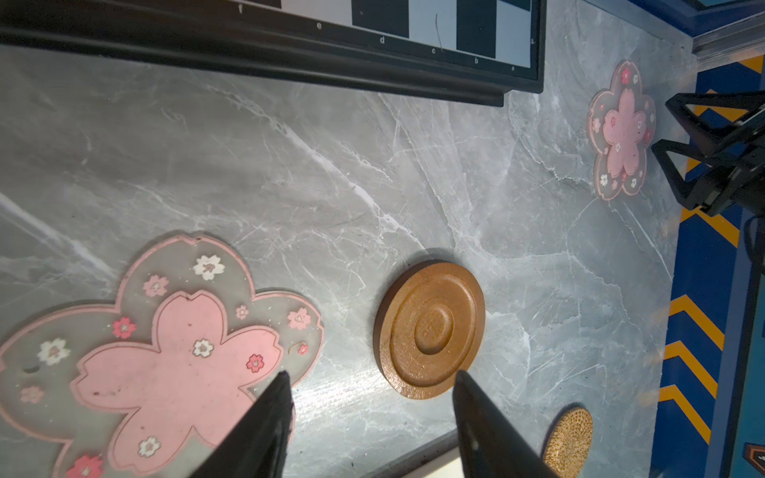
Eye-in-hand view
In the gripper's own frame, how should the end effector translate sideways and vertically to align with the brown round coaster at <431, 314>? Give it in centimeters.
Right by 5.2 cm, down by 7.1 cm.
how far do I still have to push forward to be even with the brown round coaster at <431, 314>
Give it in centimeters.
Around 11.3 cm.
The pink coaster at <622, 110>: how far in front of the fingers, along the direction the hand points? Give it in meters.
Around 0.293 m.
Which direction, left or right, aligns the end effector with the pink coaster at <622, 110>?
Right.
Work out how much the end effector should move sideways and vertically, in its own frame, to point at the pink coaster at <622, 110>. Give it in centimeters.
Right by 31.2 cm, up by 6.8 cm.
